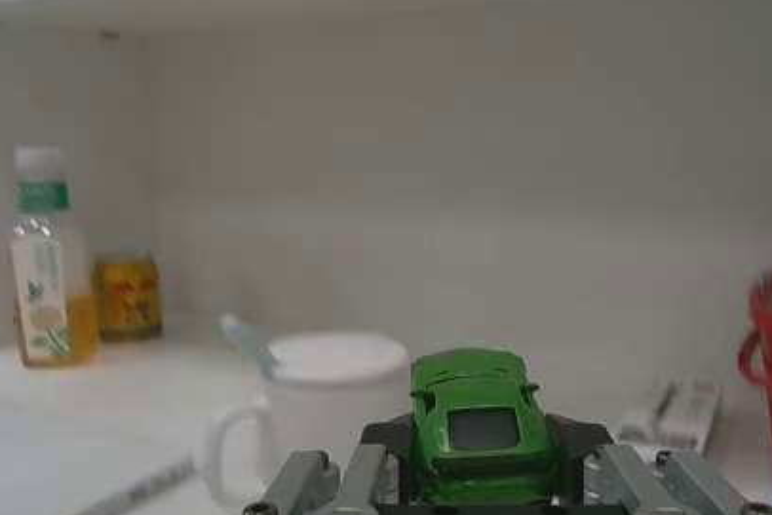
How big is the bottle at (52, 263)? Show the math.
True size ≈ 20.4 cm
Endpoints: (45, 147), (59, 365)
Size in the image = √((59 - 45)² + (365 - 147)²) = 218 px
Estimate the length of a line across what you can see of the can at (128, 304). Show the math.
True size ≈ 8.9 cm
Endpoints: (125, 253), (130, 338)
Size in the image = √((130 - 125)² + (338 - 253)²) = 85 px
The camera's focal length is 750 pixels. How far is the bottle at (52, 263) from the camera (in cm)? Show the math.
Distance from the camera = focal length · true size / size in the image = 750 · 20.4 / 218 = 70.2 cm
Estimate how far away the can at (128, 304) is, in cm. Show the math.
Distance from the camera = focal length · true size / size in the image = 750 · 8.9 / 85 = 78.5 cm
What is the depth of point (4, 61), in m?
0.75
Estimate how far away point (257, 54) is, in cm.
80.2
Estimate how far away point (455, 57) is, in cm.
68.5
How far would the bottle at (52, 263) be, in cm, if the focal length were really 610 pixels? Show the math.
Distance from the camera = focal length · true size / size in the image = 610 · 20.4 / 218 = 57.1 cm
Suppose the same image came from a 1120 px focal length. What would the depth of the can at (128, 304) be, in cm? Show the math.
Distance from the camera = focal length · true size / size in the image = 1120 · 8.9 / 85 = 117.3 cm
